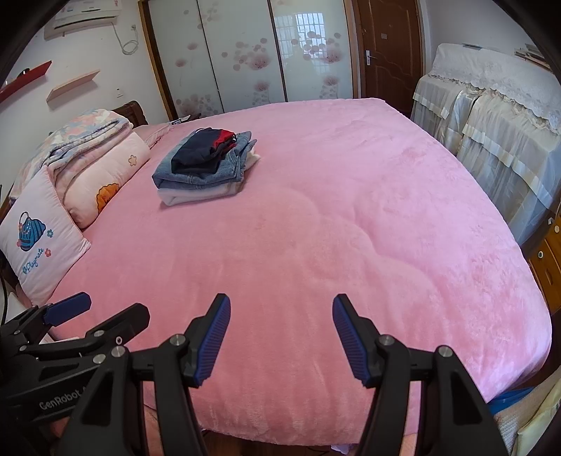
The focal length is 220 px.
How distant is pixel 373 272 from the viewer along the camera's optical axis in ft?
1.138

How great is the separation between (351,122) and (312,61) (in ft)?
4.372

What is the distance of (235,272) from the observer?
0.397 metres

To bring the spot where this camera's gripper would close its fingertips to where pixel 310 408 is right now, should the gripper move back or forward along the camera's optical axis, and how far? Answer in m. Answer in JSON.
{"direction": "forward", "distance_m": 0.094}

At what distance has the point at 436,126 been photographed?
1175 mm

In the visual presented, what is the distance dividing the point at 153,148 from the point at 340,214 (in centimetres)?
139.5

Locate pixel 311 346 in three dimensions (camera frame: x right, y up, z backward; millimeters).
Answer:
(44, -152, -284)

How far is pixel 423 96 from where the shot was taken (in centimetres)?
123.2

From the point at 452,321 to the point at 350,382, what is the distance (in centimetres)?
19.7

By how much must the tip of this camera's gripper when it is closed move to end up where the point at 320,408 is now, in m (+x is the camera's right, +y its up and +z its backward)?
(0.051, -0.188, -0.091)

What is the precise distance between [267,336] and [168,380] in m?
0.271

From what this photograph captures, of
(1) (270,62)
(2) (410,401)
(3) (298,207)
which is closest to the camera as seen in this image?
(2) (410,401)

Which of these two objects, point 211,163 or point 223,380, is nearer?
point 223,380

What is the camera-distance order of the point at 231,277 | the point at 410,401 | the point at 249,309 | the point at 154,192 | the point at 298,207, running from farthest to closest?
the point at 154,192, the point at 298,207, the point at 231,277, the point at 249,309, the point at 410,401

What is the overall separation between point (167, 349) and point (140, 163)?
4.064ft

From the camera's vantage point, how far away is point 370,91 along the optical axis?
213.7cm

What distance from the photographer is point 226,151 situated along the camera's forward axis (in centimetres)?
57.0

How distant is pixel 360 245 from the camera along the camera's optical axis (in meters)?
0.392

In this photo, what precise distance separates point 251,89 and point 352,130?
63.98 inches

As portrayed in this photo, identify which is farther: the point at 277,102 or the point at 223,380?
the point at 277,102

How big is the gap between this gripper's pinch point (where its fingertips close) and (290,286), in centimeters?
23.2

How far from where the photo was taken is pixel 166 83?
5.662ft

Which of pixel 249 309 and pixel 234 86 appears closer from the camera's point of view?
pixel 249 309

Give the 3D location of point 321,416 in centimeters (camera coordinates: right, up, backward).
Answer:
(5.4, -23.4, -21.3)

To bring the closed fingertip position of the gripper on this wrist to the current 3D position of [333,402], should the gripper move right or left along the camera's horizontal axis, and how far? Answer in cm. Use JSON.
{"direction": "right", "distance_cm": 6.9}

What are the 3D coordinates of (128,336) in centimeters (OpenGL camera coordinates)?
(-9.5, -5.9, -9.9)

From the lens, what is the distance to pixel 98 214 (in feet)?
2.269
